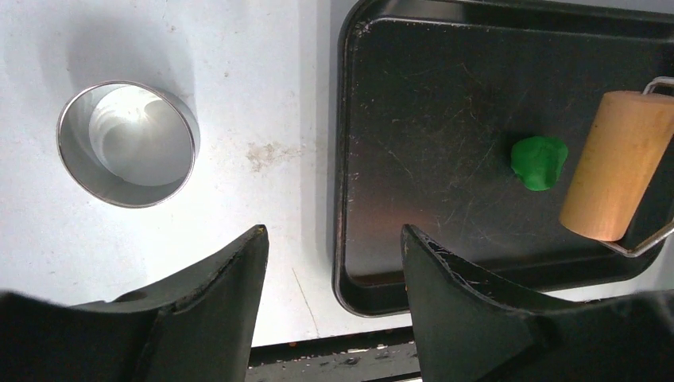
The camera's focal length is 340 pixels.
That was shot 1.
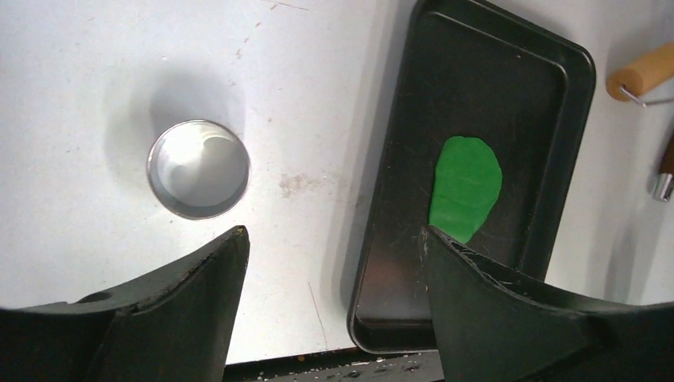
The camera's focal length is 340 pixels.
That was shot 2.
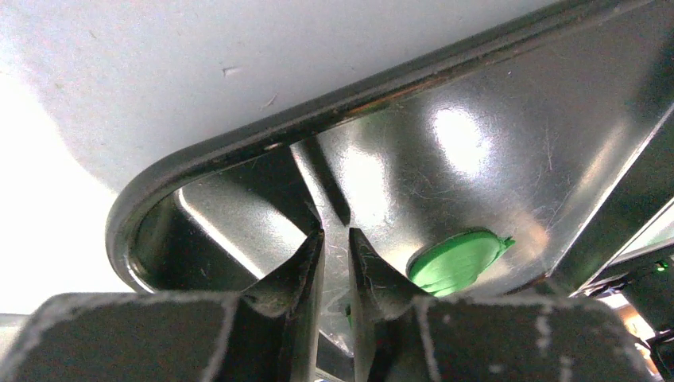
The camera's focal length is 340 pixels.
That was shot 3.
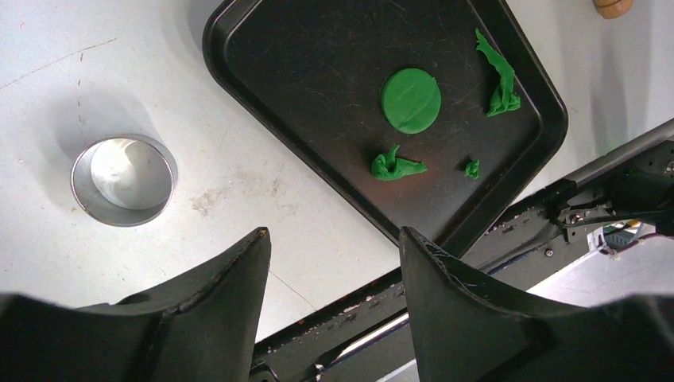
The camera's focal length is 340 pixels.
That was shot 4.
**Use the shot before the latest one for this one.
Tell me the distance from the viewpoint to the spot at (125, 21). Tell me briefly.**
68 millimeters, roughly.

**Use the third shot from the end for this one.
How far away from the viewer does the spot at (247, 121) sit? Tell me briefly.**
Its depth is about 279 millimeters.

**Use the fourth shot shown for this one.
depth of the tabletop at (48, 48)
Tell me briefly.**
Depth: 249 millimeters.

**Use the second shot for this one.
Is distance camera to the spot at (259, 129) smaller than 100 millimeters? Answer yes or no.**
no

